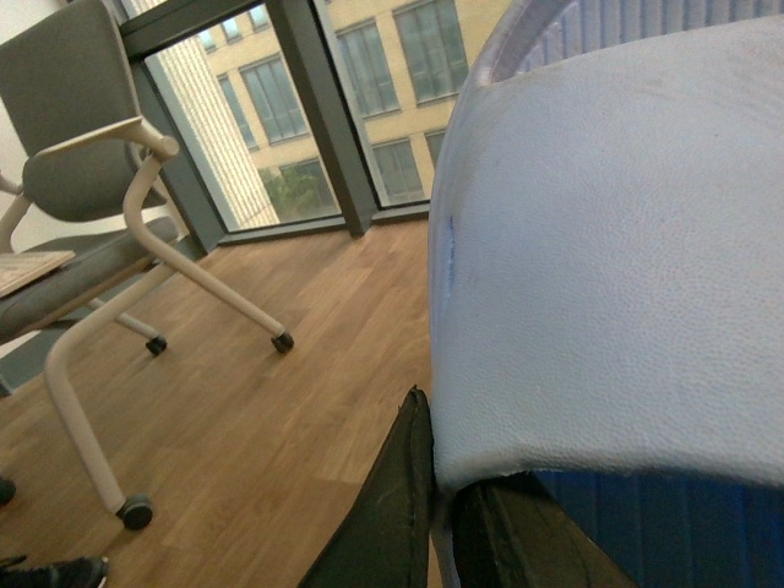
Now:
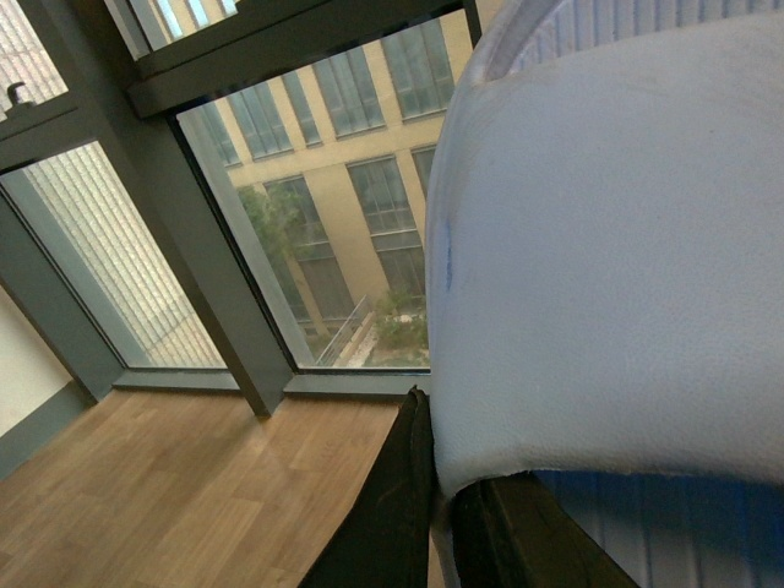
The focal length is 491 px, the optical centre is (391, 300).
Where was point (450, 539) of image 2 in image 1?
on the gripper
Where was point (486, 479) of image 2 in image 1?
on the gripper
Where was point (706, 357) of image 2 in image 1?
on the gripper
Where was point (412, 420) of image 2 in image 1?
on the gripper
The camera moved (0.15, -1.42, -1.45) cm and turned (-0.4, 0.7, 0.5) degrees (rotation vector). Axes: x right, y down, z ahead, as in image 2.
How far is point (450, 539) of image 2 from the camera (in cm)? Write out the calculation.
Match in image 1: it moves with the camera, so can't triangulate
Estimated depth ≈ 8.0 cm
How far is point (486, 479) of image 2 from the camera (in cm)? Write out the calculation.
Match in image 1: it moves with the camera, so can't triangulate
Estimated depth ≈ 6.8 cm
